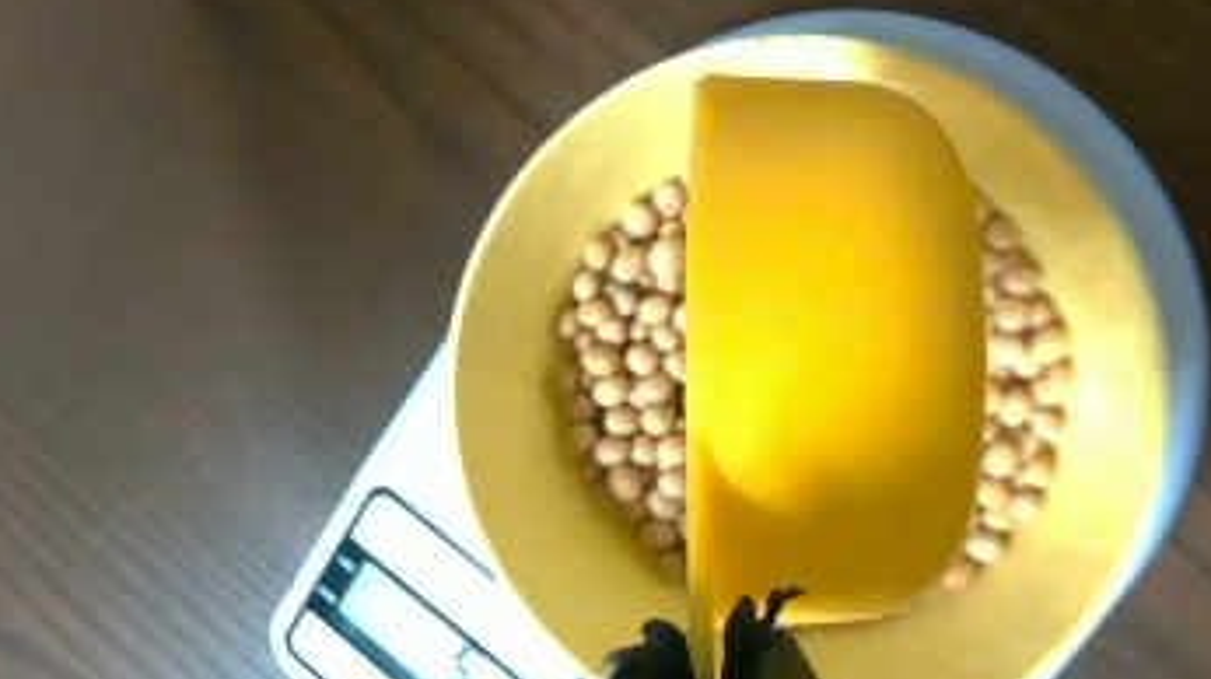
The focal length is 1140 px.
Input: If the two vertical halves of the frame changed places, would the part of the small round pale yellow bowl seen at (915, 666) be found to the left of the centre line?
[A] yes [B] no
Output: [A] yes
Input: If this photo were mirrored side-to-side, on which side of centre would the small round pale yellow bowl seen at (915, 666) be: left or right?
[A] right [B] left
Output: [B] left
